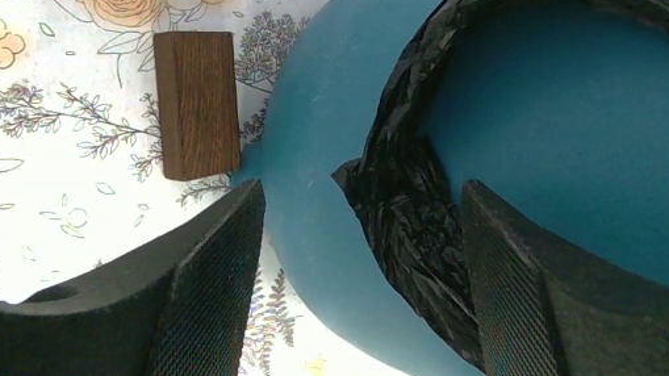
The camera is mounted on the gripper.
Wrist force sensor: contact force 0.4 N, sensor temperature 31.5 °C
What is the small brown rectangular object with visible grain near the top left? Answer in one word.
Block
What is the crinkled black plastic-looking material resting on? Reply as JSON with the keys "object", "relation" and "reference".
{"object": "crinkled black material", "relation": "on", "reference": "large blue rounded object"}
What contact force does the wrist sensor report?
The wrist sensor reports a contact force of 0.4 N.
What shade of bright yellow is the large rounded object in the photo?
The large rounded object is not yellow; it is blue.
how far do the fingers have to go forward to get to the small wooden block located at <197, 103>
(Unit: centimetres) No need to be exact. Answer in a sentence.
Moving straight along its axis, the tool tip reaches the level of the small wooden block located at <197, 103> after 7cm.
Could you tell me how far to the left or right the small wooden block located at <197, 103> is from the fingers? (Unit: centimetres) No need to be exact. Answer in a sentence.
The left-right offset of the small wooden block located at <197, 103> with respect to the end effector is 7cm to the left.
